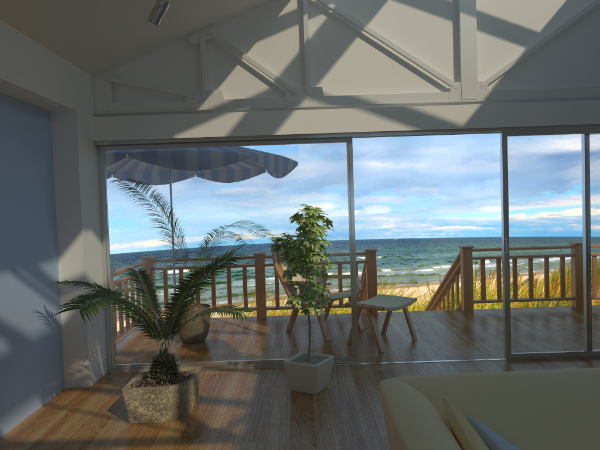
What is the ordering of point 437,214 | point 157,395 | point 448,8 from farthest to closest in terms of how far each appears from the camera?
point 437,214 > point 448,8 > point 157,395

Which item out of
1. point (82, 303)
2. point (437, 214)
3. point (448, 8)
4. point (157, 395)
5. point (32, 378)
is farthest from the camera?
point (437, 214)

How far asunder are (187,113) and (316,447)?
282 centimetres

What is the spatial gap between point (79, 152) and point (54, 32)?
0.96 metres

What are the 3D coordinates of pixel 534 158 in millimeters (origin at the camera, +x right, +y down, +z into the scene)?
(2008, -570, 4457)

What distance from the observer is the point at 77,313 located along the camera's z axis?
4135mm

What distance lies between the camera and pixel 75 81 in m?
4.08

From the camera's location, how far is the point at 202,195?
4523mm

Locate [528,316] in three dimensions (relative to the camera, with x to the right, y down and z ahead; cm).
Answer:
(198, 80, 451)

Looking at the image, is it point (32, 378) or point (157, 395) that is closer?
point (157, 395)

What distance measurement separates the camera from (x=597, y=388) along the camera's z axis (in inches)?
83.2

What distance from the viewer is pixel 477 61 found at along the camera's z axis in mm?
4393

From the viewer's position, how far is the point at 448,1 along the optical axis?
4.44m

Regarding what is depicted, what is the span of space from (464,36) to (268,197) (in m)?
2.16

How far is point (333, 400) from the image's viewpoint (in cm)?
371

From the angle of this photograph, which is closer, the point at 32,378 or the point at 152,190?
the point at 32,378

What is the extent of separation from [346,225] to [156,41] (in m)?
2.21

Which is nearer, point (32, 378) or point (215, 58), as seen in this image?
point (32, 378)

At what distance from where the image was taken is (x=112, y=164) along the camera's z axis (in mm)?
4514

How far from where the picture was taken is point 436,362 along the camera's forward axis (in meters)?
4.49

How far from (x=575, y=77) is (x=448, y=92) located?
112cm

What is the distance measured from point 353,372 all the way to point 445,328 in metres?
1.81

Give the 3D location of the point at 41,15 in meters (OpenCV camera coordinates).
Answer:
(-1.59, -1.29, 3.20)
